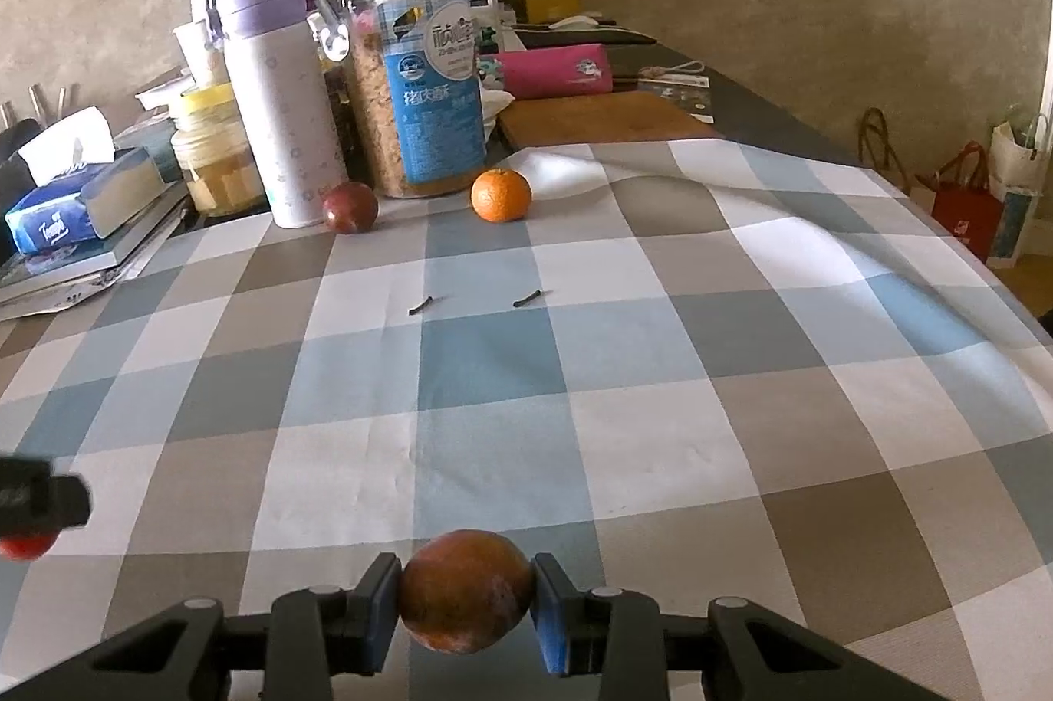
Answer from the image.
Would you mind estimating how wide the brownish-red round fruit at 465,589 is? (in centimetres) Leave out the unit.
3.1

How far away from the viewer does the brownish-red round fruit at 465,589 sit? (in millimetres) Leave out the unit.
121

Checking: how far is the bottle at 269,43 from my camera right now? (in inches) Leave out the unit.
11.8

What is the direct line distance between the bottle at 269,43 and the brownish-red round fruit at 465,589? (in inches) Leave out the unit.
14.4

